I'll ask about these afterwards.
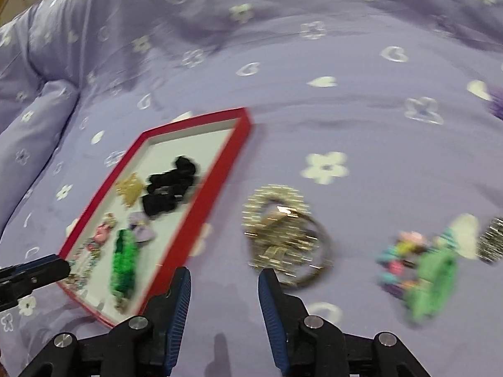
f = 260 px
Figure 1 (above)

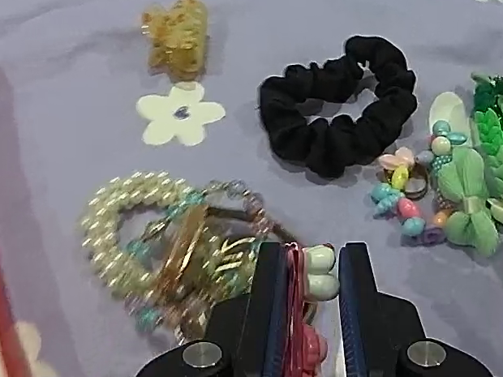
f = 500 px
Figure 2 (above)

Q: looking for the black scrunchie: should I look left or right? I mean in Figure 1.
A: left
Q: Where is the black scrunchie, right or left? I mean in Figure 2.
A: right
